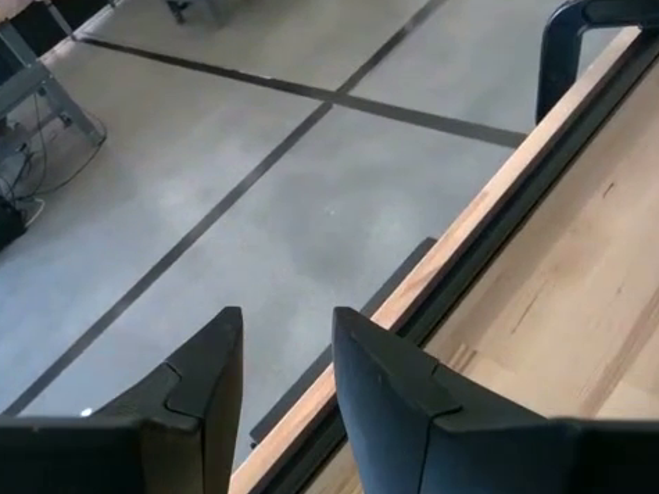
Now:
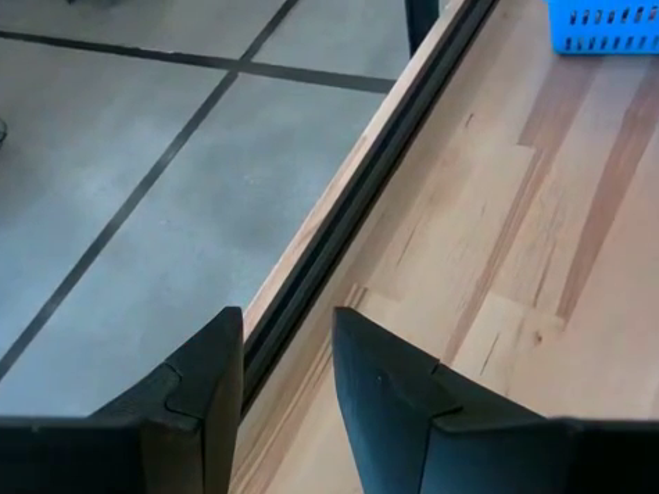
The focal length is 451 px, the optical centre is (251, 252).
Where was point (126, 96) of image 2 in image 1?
[220, 116]
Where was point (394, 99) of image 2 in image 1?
[524, 156]
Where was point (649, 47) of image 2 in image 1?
out of view
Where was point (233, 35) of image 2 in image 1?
[331, 67]
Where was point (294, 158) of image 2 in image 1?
[379, 196]
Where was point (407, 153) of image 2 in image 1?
[532, 215]
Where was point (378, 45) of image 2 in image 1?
[482, 91]
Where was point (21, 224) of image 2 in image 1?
[106, 223]
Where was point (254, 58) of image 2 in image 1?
[351, 92]
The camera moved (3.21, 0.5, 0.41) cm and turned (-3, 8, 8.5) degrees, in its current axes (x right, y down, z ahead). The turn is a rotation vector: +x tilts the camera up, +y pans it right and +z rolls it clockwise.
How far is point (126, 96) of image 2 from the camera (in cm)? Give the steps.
Match in image 1: (220, 116)
Lens distortion: small
Corrected for the turn = (220, 116) rotated by (3, -8, -8.5) degrees = (132, 98)
Disparity in x = 132 − 126 = 6 px, too small to triangulate
Depth ≈ 227.0 cm
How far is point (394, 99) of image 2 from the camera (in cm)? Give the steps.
Match in image 1: (524, 156)
Lens distortion: small
Corrected for the turn = (524, 156) rotated by (3, -8, -8.5) degrees = (430, 106)
Disparity in x = 430 − 394 = 36 px
Pixels from centre = 430 − 251 = 179 px
Depth = (focal length × move right − pixels from centre × move ahead) ÷ disparity = (451 × 3.21 − 179 × 0.41) ÷ 36 = (1447.71 − 73.39) ÷ 36 = 1374.32 ÷ 36 = 38.2 cm
